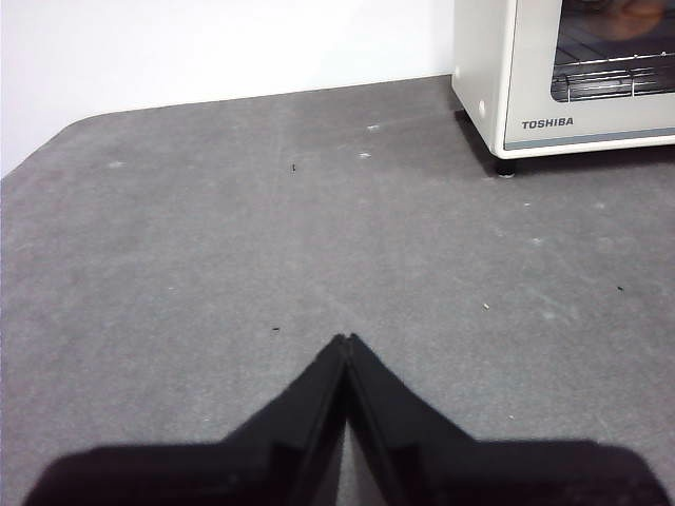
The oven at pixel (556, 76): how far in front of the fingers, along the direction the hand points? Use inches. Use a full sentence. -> Depth-wise, along the approach, the oven at pixel (556, 76) lies in front of the fingers by 11.5 in.
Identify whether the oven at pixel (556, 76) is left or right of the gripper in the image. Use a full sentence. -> For alignment with the oven at pixel (556, 76), the direction of travel is right.
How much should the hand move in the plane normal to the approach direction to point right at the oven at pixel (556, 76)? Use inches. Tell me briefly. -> Move 6.4 in right and 2.7 in up.
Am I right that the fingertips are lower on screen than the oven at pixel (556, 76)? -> Yes.
